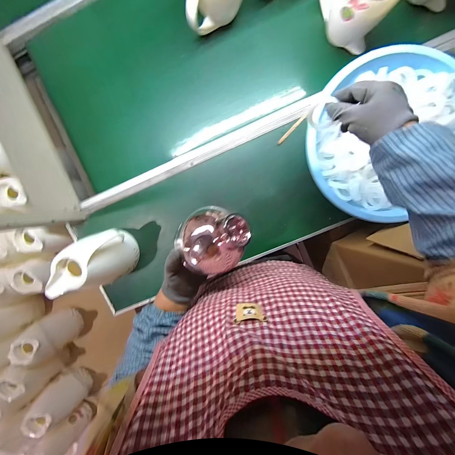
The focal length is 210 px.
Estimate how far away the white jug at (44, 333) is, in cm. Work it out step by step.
Opposite edges: (9, 362), (81, 314)
True span ≈ 33.5 cm
Apparent span = √((81 − 9)² + (362 − 314)²) = 87 px
Distance = focal length × true span / apparent span = 210 × 33.5 / 87 = 80.9 cm
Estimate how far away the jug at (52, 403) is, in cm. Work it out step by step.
Opposite edges: (87, 370), (23, 435)
True span ≈ 36.0 cm
Apparent span = √((87 − 23)² + (435 − 370)²) = 91 px
Distance = focal length × true span / apparent span = 210 × 36.0 / 91 = 83.1 cm
